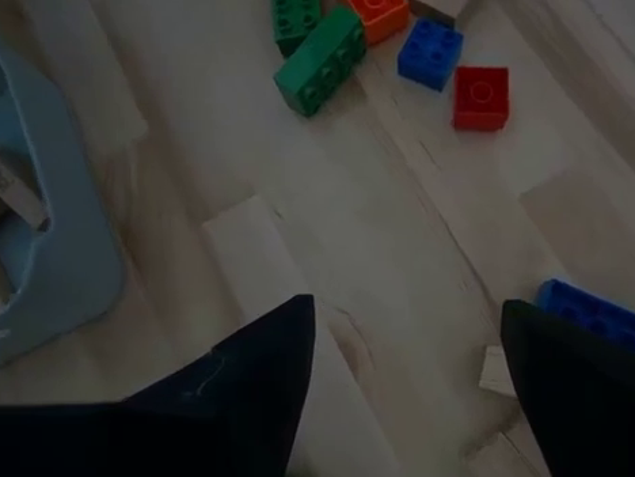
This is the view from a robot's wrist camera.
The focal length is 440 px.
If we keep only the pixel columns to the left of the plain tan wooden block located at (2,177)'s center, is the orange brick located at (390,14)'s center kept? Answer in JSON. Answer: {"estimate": "no"}
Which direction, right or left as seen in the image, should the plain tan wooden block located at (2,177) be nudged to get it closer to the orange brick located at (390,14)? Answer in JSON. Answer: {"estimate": "right"}
